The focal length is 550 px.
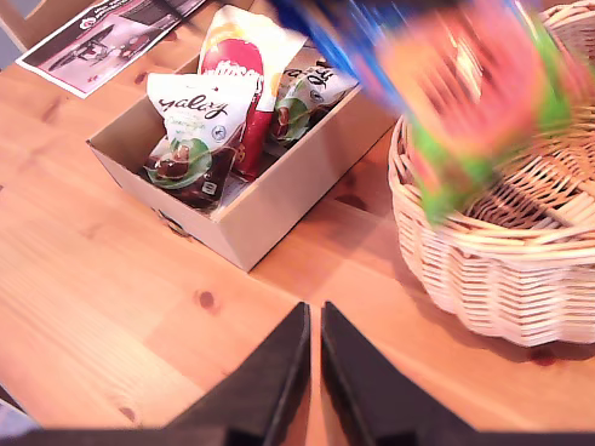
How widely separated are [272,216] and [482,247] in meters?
0.197

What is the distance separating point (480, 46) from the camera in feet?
0.804

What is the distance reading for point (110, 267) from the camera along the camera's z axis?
1.643ft

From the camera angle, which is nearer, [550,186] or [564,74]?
[564,74]

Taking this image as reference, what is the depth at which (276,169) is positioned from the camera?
408 mm

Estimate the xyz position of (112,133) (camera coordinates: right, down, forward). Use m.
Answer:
(-0.175, -0.084, 0.518)

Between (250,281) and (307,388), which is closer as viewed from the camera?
(307,388)

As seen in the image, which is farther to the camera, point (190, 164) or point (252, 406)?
point (190, 164)

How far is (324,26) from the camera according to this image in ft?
0.820

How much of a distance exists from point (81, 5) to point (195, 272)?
24.89 inches

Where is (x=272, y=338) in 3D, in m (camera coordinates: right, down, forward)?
(-0.005, 0.023, 0.110)

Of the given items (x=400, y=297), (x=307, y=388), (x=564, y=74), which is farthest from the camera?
(x=400, y=297)

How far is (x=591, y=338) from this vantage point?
307 millimetres

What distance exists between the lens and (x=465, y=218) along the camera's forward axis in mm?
279

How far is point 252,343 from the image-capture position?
408 millimetres

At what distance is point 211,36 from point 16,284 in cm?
30.5

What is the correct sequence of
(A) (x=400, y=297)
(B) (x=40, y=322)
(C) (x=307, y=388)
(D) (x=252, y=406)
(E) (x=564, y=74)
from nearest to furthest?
(D) (x=252, y=406)
(C) (x=307, y=388)
(E) (x=564, y=74)
(A) (x=400, y=297)
(B) (x=40, y=322)

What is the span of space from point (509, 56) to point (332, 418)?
196mm

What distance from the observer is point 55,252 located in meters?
0.535

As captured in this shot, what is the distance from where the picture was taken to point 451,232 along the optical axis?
0.276m

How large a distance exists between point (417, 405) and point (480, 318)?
0.826ft

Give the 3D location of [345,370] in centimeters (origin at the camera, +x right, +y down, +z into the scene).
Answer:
(0.8, 2.6, 9.6)

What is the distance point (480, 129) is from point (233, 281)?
0.257 meters
